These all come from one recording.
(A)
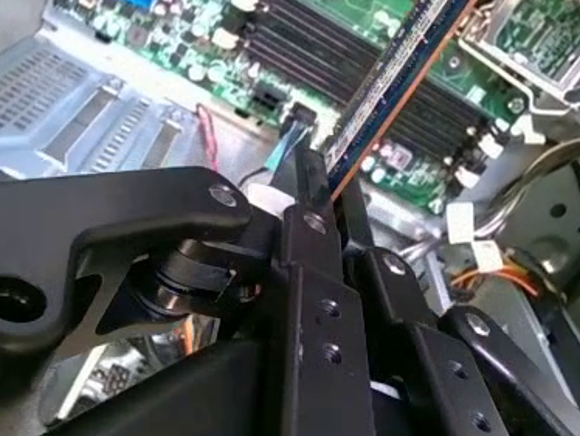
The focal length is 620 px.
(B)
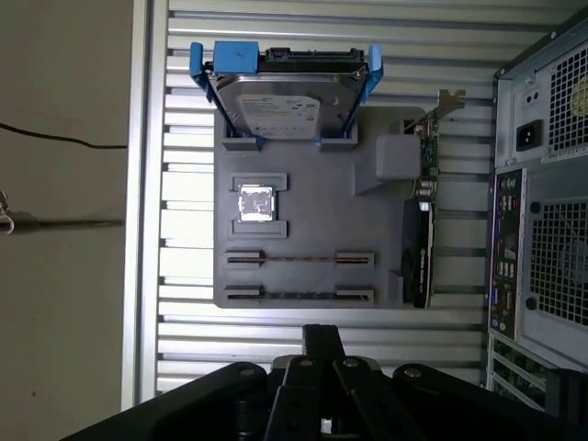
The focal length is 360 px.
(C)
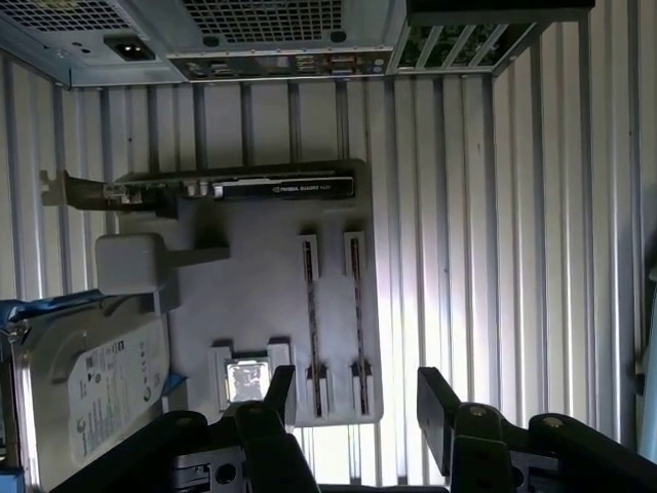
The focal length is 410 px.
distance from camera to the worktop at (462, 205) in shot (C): 13 inches.
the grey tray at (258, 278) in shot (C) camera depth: 13 inches.
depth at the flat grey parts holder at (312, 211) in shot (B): 14 inches.
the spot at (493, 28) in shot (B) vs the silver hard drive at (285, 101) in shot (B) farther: The spot at (493, 28) in shot (B).
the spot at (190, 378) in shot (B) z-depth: 15 inches.
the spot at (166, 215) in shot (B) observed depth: 15 inches.
